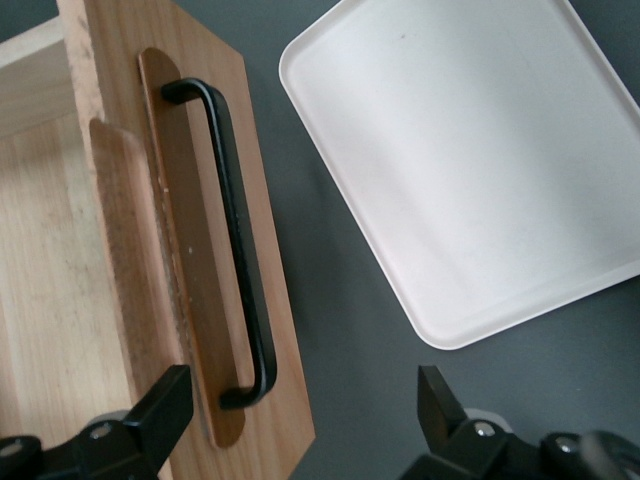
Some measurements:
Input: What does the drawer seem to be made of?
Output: The drawer seems to be made of light-coloured wood.
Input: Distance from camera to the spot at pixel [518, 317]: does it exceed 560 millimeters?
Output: Nope
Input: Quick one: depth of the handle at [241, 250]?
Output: About 180 millimeters.
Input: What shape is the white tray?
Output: The white tray is a rectangle with rounded corners.
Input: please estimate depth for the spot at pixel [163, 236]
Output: It's roughly 176 millimeters from the lens.
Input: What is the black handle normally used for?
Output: It is normally used for pulling something open or pushing it closed.
